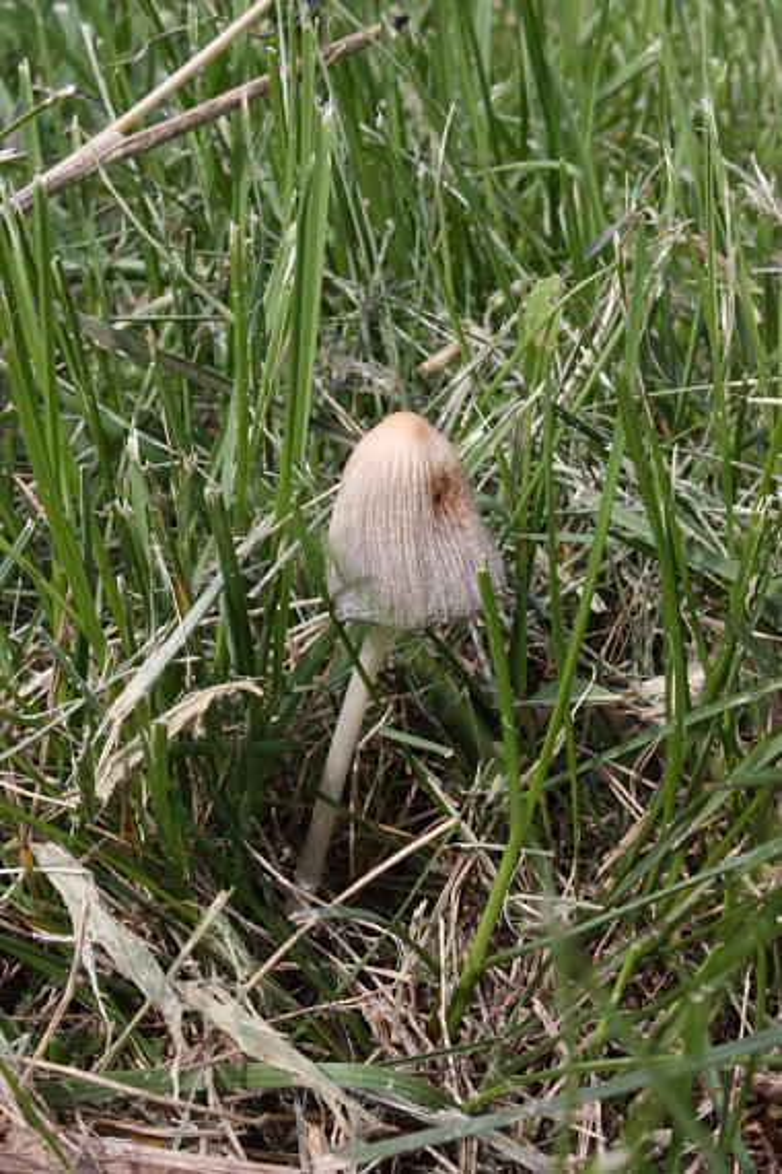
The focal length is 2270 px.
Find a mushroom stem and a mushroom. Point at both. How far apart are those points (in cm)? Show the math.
Mushroom stem: pixel (340, 758), depth ≈ 37.5 cm
Mushroom: pixel (396, 573), depth ≈ 35.0 cm
Offset across the image ≈ 3.2 cm
Depth offset = 37.5 - 35.0 = 2.5 cm
Total distance = sqrt(offset across the image^2 + depth offset^2) = sqrt(3.2^2 + 2.5^2) = 4.1 cm
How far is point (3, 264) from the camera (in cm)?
38.1
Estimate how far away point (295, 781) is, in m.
0.399
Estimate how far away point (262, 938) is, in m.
0.379
